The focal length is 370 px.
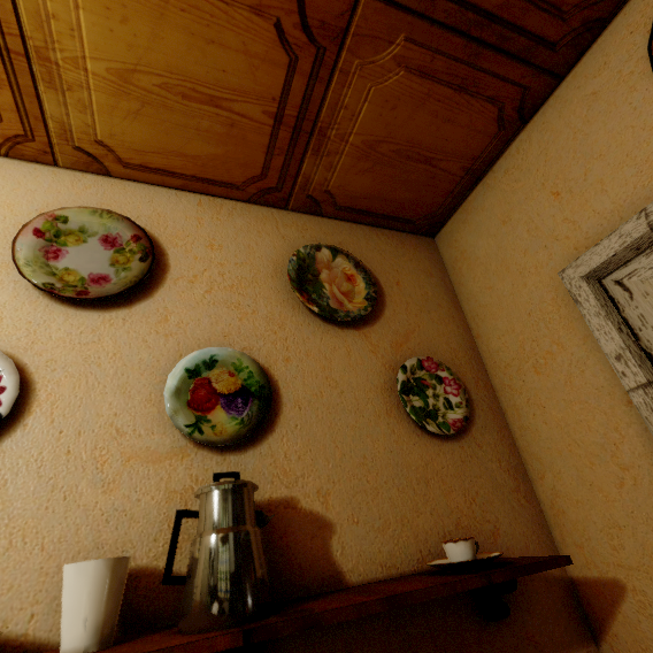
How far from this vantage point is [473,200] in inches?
66.0

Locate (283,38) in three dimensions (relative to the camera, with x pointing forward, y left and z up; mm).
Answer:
(1085, 126, 834)

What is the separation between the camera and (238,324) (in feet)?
4.00

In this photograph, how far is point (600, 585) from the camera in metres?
1.08

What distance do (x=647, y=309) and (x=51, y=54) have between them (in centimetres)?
180

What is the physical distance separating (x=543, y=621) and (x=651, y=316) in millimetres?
919

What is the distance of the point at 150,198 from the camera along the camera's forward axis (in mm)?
1373

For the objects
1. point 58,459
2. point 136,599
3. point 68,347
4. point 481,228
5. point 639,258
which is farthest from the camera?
point 481,228

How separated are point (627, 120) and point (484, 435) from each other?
1078 millimetres

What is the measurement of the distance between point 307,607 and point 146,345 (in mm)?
786

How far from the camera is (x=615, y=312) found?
110cm

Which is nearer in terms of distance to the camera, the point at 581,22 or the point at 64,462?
the point at 64,462

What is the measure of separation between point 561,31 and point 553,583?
1.72m

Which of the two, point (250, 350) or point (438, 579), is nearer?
point (438, 579)

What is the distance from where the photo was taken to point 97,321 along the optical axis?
105 cm

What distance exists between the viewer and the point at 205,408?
102cm

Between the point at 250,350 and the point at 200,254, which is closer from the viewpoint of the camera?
the point at 250,350

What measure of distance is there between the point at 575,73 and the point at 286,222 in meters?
1.13

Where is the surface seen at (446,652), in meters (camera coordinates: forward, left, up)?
(0.93, -0.31, -0.83)

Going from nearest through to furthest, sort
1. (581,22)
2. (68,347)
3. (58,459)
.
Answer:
(58,459)
(68,347)
(581,22)

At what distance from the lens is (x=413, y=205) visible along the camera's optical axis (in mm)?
1704

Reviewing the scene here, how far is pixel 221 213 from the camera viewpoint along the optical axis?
1.46m

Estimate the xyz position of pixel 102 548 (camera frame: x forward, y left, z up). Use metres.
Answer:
(0.79, 0.49, -0.49)
